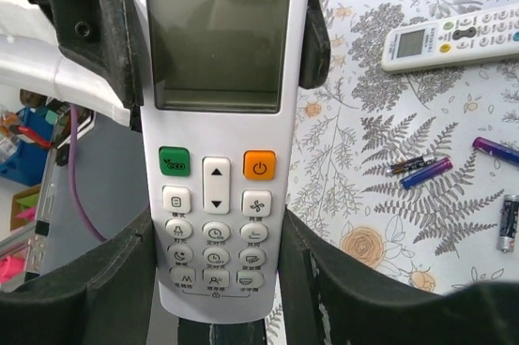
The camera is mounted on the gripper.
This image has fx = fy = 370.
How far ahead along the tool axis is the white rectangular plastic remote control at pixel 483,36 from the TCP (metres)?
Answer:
0.212 metres
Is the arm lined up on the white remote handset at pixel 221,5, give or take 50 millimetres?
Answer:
Nope
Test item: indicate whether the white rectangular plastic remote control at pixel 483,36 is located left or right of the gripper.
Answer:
Right
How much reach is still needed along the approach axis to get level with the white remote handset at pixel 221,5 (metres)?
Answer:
0.009 metres
